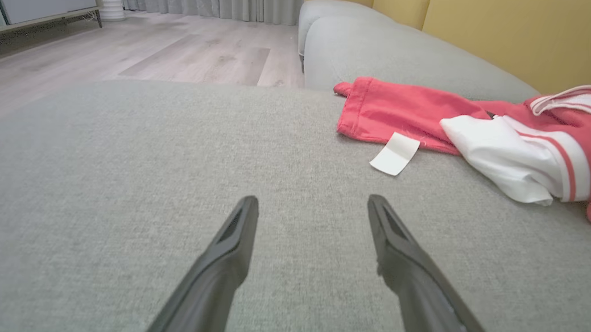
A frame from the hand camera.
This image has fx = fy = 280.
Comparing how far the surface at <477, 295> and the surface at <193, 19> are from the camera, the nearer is the surface at <477, 295>.
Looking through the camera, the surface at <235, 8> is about 3.30 m away.
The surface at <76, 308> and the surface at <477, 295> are 0.21 m apart.
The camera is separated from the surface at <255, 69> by 1.75 m.
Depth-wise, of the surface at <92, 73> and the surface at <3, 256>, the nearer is the surface at <3, 256>.
